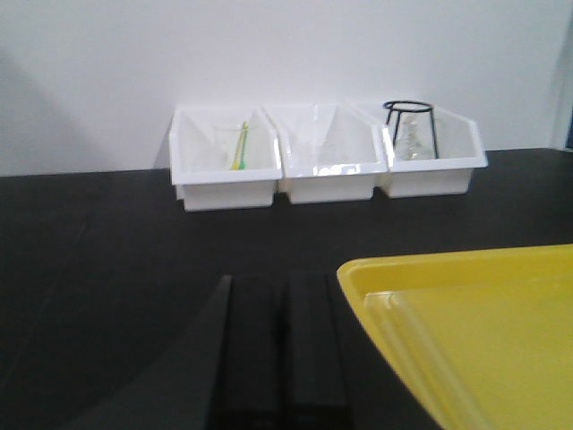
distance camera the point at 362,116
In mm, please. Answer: ~747 mm
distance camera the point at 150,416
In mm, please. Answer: ~62 mm
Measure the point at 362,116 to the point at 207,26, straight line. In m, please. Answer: ~0.304 m
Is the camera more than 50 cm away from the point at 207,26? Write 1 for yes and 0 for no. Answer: 1
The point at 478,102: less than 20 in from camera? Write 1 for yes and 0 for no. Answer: 0
